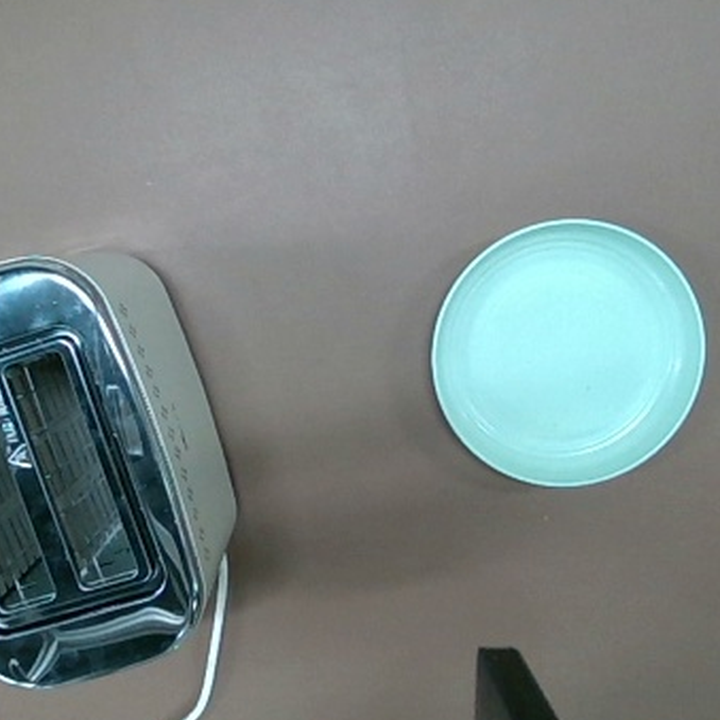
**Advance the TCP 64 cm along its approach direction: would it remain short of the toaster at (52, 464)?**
no

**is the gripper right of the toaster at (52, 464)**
yes

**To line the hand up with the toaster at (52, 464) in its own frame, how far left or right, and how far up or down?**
left 12.9 cm / down 3.0 cm

